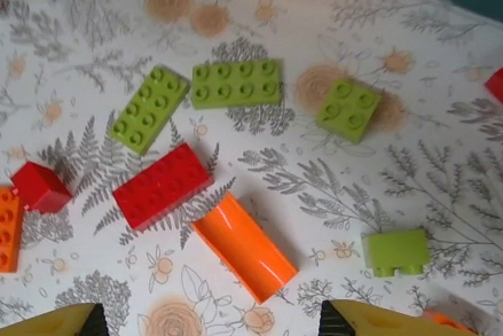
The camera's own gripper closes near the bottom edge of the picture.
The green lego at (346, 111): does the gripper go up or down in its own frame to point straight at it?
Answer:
Down
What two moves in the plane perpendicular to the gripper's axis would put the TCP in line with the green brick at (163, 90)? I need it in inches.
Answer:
Left by 1 inch, then down by 1 inch
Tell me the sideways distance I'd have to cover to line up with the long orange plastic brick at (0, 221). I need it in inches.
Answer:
Left by 6 inches
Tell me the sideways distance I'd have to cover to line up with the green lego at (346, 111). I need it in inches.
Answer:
Right by 4 inches
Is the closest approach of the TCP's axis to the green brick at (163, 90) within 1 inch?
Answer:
No
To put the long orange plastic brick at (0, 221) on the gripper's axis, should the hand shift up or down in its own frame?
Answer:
Down
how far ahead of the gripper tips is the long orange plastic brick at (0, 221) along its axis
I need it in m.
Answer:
0.21 meters
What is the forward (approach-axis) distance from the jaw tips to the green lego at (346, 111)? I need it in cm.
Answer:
20 centimeters
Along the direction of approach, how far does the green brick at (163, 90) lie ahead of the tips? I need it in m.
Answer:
0.25 meters
